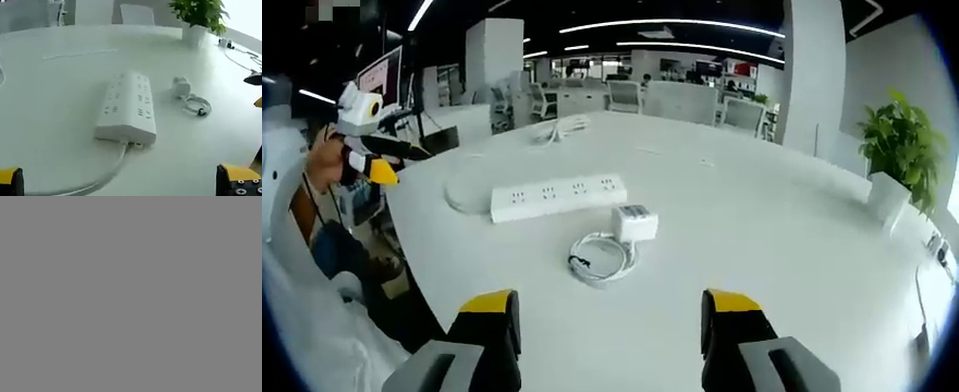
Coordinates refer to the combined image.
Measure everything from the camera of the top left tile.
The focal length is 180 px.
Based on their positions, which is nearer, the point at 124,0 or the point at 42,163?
the point at 42,163

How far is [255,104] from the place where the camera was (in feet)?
0.893

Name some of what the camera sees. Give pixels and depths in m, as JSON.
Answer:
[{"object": "round white desk", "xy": [50, 153], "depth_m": 0.217}]

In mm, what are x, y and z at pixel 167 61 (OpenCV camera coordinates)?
(132, -128, 612)

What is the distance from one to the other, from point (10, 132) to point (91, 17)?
277.7 centimetres

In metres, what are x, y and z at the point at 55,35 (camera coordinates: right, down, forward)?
(-0.372, -0.313, 0.784)

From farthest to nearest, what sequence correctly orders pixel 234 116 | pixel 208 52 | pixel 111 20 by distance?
pixel 111 20
pixel 208 52
pixel 234 116

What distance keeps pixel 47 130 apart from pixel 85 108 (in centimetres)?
8.8

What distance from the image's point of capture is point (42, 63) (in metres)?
0.468

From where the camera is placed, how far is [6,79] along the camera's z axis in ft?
1.189

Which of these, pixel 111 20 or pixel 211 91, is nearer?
pixel 211 91

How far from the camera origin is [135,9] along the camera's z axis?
151.0cm

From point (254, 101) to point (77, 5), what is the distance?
270.0cm

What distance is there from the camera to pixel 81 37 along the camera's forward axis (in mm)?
770

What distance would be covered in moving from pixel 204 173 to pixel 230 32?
221.4 cm

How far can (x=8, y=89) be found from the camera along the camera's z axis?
0.329m

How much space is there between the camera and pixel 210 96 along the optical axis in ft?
1.416

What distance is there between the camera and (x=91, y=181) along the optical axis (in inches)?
7.67
